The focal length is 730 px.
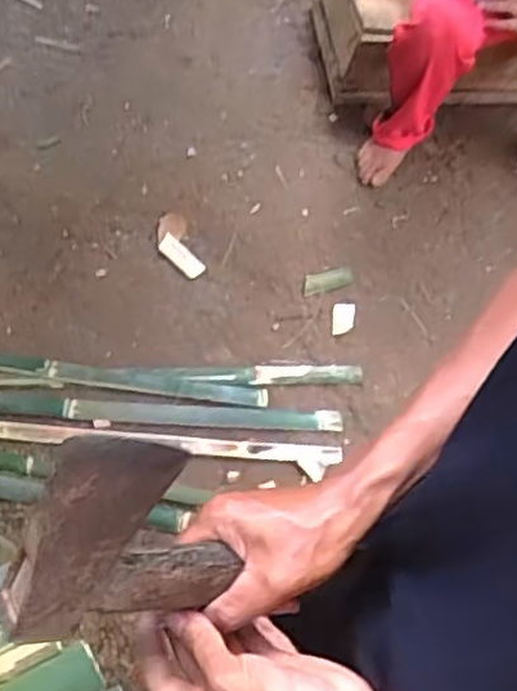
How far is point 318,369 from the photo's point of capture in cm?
149.7

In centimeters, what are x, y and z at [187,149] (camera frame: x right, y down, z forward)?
(-16.9, -42.9, 168.7)

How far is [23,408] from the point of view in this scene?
4.466ft

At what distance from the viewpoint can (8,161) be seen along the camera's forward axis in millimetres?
1668

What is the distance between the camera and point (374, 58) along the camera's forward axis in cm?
175.2

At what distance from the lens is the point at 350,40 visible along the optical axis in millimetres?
1614

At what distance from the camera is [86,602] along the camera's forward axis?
13.70 inches

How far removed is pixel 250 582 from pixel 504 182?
1.510 meters

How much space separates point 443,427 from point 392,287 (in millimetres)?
1176

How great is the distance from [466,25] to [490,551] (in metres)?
1.241

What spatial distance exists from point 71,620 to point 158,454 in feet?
0.334

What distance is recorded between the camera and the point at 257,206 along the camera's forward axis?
1.632 m

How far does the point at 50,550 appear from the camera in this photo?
31.9cm

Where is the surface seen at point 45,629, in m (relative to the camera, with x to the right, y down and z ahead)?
(-0.106, 0.142, 0.340)

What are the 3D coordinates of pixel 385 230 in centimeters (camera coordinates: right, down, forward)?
(26.5, -23.6, 165.3)

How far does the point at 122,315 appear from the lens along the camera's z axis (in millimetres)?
1516

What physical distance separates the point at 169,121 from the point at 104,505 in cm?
150.6
